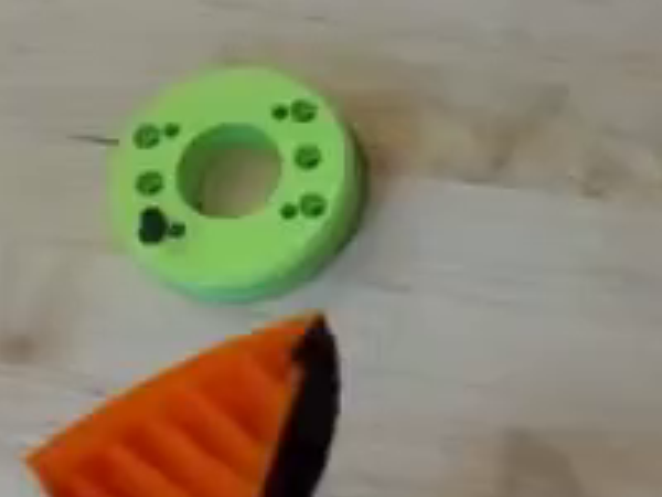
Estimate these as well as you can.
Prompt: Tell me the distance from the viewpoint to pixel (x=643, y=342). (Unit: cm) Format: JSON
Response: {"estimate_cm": 41.4}

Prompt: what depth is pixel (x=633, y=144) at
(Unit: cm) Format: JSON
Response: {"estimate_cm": 44.4}

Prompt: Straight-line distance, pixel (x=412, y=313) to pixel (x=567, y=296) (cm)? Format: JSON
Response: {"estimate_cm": 5.6}

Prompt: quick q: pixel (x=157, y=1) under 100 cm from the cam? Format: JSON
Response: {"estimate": true}

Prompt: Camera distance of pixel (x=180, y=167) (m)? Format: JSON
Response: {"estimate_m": 0.458}

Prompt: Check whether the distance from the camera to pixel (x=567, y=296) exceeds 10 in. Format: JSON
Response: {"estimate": true}

